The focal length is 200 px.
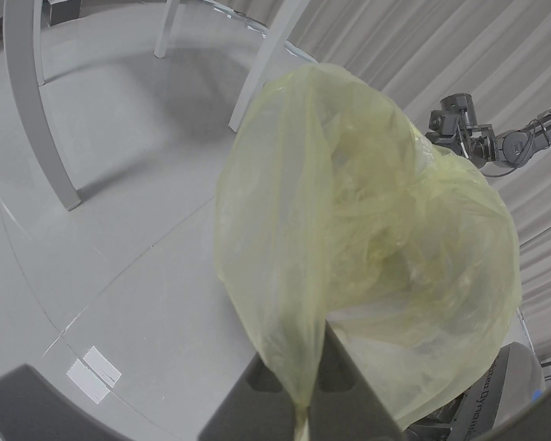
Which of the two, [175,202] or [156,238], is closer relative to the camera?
[156,238]

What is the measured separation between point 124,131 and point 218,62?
0.447 m

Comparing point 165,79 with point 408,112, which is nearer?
point 165,79

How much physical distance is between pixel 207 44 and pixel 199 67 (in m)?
0.240

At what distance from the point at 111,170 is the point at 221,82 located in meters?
0.399

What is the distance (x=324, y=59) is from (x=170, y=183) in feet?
4.290

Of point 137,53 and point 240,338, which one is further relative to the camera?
point 137,53

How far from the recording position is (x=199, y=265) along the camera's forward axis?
0.259 meters

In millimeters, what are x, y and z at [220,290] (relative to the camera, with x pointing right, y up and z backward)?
(-73, -91, -255)

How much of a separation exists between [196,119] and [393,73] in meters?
1.166

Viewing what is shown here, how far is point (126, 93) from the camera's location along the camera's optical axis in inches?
12.79

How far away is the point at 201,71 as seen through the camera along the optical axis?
0.474 meters

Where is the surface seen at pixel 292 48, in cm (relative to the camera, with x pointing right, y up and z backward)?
(9.0, 113.3, -104.9)

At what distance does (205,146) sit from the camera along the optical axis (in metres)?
0.357

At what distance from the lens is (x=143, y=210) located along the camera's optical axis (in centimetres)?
25.5

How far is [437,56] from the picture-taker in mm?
665

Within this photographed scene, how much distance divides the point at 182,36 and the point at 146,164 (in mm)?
679

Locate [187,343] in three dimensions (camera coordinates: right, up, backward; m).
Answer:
(-0.105, -0.144, -0.207)

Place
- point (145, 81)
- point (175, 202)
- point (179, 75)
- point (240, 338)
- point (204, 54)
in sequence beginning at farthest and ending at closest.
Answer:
point (204, 54) → point (179, 75) → point (145, 81) → point (175, 202) → point (240, 338)

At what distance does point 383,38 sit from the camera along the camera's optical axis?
2.534ft

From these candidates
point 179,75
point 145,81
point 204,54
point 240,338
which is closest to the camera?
point 240,338

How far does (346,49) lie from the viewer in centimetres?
91.8

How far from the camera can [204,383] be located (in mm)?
190
